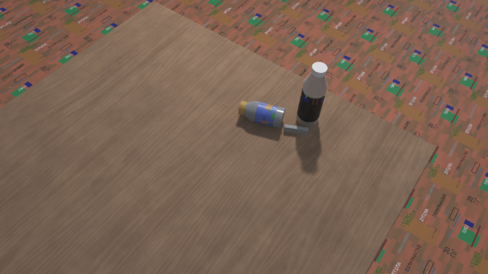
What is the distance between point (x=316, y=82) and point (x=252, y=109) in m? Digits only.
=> 0.149
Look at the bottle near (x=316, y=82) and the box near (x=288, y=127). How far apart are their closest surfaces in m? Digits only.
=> 0.014
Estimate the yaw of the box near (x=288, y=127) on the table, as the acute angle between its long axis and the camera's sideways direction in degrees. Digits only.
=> 9
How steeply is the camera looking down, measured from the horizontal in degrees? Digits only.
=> 53
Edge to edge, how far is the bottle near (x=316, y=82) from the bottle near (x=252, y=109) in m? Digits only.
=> 0.028
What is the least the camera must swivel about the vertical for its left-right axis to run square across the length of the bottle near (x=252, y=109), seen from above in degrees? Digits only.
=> 77
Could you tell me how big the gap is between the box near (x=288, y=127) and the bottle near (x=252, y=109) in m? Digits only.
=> 0.007
